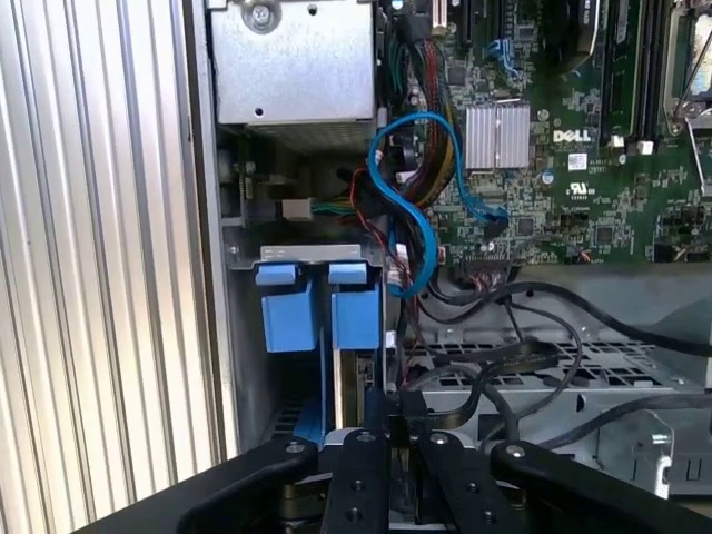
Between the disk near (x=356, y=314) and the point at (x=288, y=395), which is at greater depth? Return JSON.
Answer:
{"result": "point at (x=288, y=395)"}
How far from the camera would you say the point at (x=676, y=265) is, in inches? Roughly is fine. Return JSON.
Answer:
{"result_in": 13}
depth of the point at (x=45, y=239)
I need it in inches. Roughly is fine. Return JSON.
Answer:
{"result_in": 14}
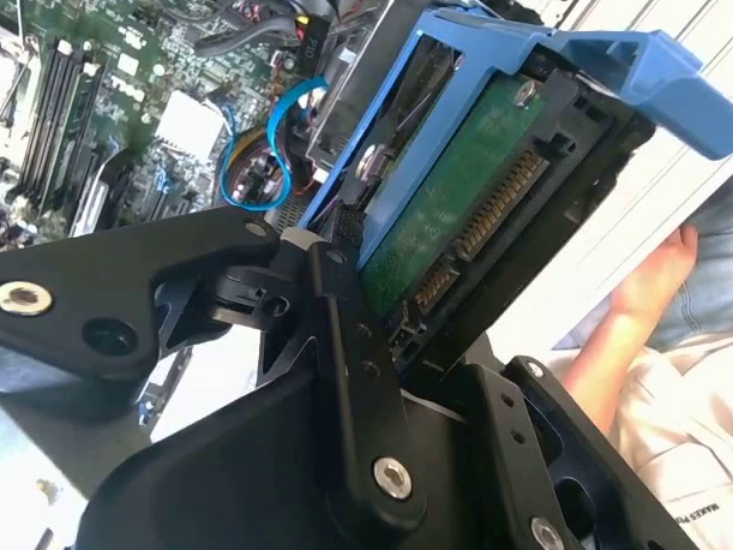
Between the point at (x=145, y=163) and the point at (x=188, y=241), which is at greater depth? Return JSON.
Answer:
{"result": "point at (x=145, y=163)"}
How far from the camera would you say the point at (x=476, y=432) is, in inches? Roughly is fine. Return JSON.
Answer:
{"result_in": 4}
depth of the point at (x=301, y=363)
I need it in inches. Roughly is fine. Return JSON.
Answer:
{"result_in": 4}
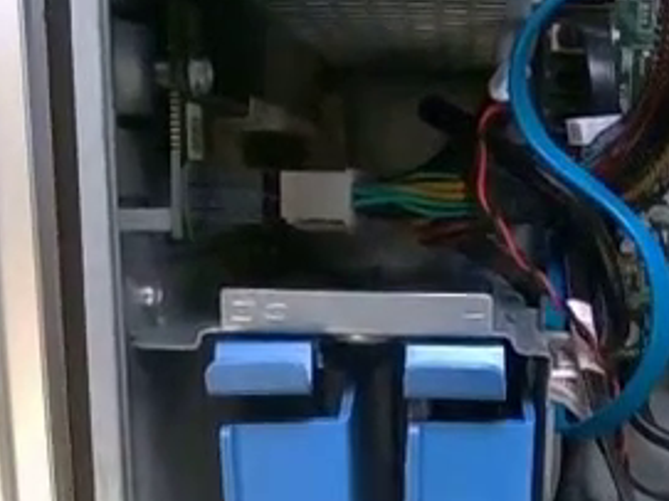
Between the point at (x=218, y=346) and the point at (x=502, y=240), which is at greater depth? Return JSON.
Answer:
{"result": "point at (x=502, y=240)"}
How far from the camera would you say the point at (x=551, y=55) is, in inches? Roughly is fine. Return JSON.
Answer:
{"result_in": 10}
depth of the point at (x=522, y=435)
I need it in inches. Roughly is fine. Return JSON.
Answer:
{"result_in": 6}
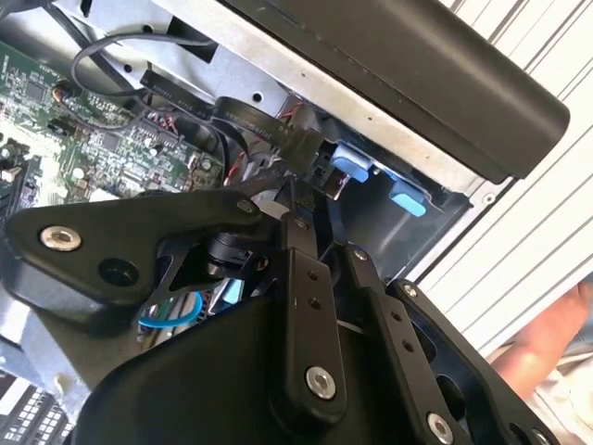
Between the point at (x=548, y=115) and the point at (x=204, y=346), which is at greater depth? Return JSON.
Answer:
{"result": "point at (x=548, y=115)"}
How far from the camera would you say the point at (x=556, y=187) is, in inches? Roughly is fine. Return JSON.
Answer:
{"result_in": 13}
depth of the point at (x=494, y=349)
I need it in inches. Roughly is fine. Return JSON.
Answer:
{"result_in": 18}
